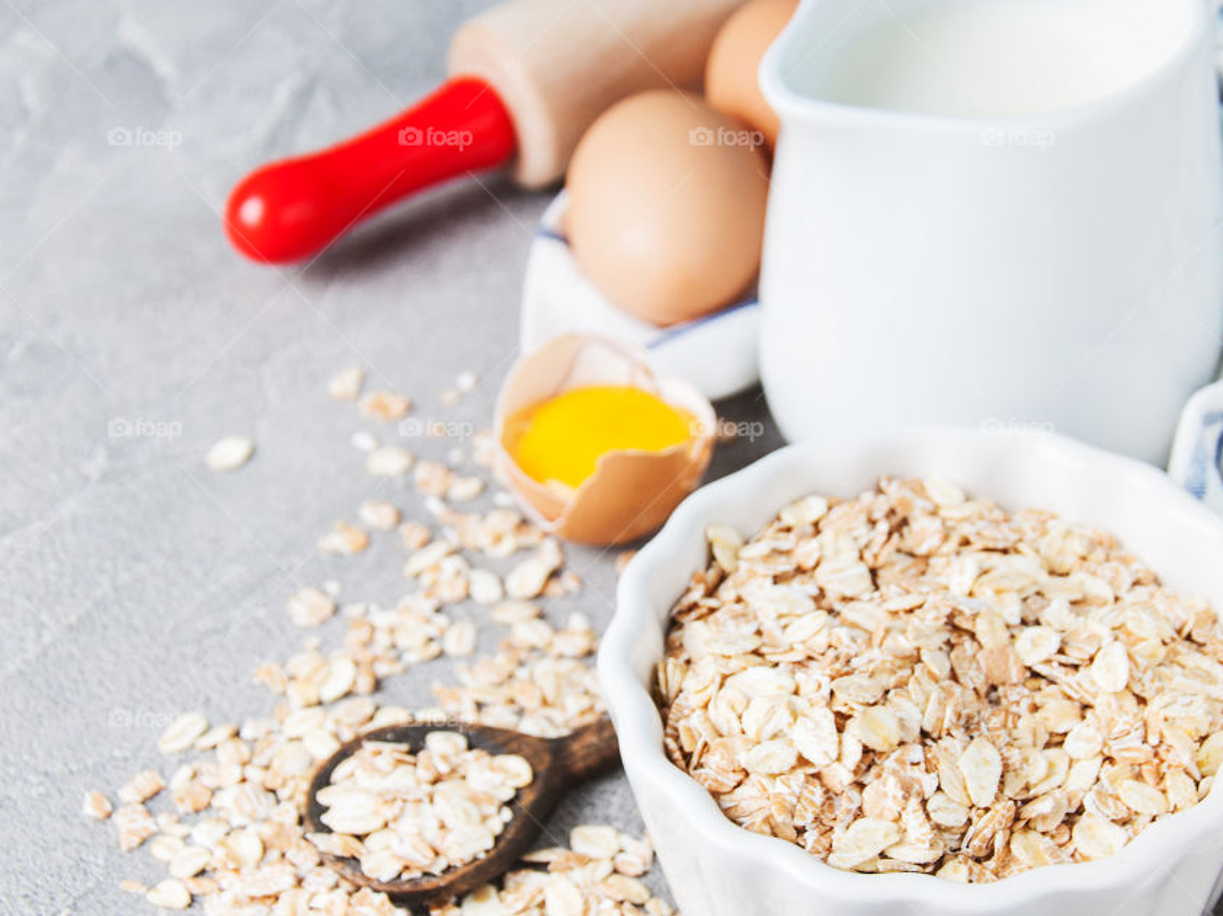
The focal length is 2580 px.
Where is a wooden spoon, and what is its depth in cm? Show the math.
Position in the image: (522, 809)
Edge pixels: (322, 849), (617, 749)
Span in the image = sqrt((617 - 322)**2 + (849 - 749)**2) = 311 px
Real span ~ 6.5 cm
Depth = focal length * real span / span in the image = 2580 * 6.5 / 311 = 53.9 cm
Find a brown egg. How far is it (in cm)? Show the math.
Position in the image: (666, 207)
Edge pixels: (655, 89), (681, 322)
Span in the image = sqrt((681 - 655)**2 + (322 - 89)**2) = 234 px
Real span ~ 5.4 cm
Depth = focal length * real span / span in the image = 2580 * 5.4 / 234 = 59.5 cm
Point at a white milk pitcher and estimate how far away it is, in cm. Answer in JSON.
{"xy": [1014, 172], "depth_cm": 51.5}
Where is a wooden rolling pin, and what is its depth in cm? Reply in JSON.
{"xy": [662, 12], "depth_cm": 65.9}
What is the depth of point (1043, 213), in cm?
52.1
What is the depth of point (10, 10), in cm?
78.2
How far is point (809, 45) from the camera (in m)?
0.544
